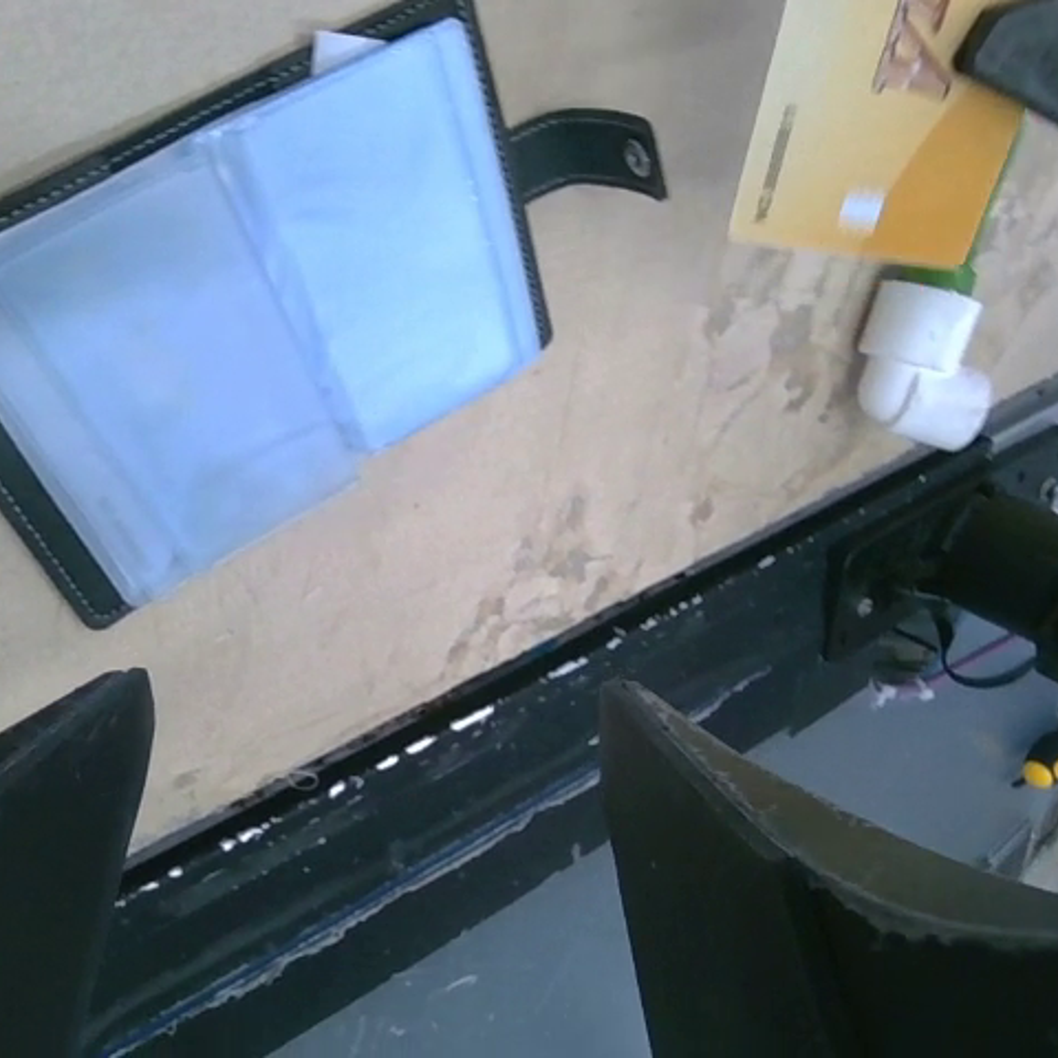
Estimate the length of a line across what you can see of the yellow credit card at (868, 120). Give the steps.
Actual size ≈ 5.5 cm
Opposite edges: (762, 105), (1012, 142)
Size in the image = √((1012 − 762)² + (142 − 105)²) = 253 px
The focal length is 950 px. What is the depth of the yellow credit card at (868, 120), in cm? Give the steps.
Distance from the camera = focal length × actual size / size in the image = 950 × 5.5 / 253 = 20.7 cm
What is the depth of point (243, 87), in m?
0.212
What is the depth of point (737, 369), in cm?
35.6
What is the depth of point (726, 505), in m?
0.389
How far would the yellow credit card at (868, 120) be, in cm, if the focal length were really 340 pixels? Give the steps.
Distance from the camera = focal length × actual size / size in the image = 340 × 5.5 / 253 = 7.4 cm
